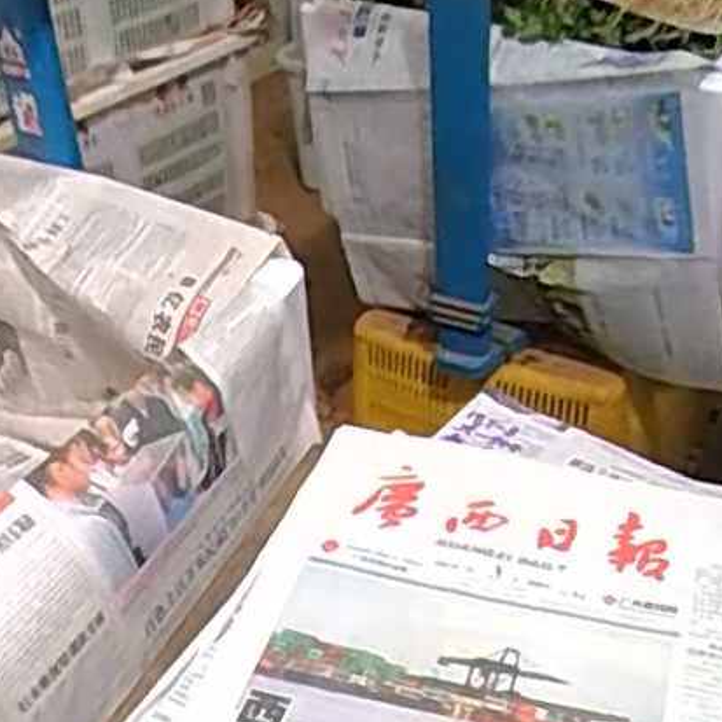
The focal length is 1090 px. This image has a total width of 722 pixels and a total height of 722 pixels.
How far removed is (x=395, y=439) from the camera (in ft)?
1.947

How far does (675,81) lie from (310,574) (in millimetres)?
683

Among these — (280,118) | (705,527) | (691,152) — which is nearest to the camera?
(705,527)

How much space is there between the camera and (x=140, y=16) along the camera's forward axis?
158.5 centimetres

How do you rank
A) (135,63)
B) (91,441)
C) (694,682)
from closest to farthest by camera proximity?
1. (694,682)
2. (91,441)
3. (135,63)

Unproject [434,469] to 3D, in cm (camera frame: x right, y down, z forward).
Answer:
(3.9, 5.8, 57.4)

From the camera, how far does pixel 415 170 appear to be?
1311mm

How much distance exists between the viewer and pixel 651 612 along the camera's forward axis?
1.597 feet

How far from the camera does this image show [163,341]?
85.3cm

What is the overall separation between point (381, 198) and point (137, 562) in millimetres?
818

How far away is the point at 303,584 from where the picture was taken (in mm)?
513

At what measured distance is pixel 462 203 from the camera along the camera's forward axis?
1.294m

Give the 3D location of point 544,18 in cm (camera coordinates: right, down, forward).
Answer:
(19.0, -35.4, 115.6)

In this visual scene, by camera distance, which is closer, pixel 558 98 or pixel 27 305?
pixel 27 305

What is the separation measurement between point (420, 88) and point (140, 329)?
0.545 metres

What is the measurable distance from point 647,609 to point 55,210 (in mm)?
641

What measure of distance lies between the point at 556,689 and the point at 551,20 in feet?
2.814

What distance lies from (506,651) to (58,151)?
0.666 metres

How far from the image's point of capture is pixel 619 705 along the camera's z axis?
0.441m

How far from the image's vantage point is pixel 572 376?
4.430 ft

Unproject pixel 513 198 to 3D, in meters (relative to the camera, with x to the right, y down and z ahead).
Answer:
(0.169, -0.180, 1.225)

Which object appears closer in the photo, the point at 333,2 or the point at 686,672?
the point at 686,672

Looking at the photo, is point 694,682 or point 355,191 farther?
point 355,191
